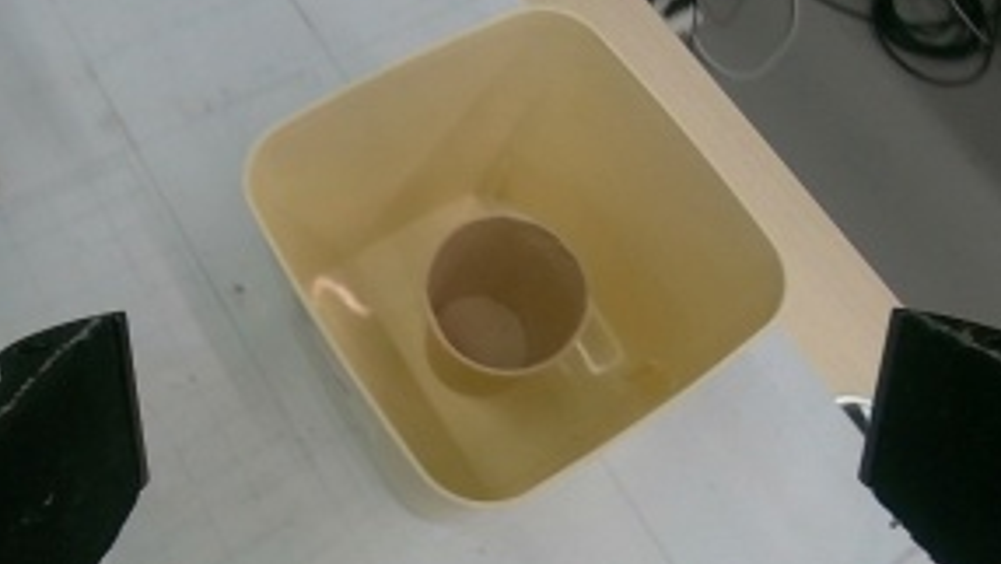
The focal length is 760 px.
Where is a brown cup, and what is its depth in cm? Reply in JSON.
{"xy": [509, 299], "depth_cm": 39.8}
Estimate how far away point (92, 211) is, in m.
0.40
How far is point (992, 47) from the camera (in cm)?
138.1
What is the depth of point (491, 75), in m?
0.33
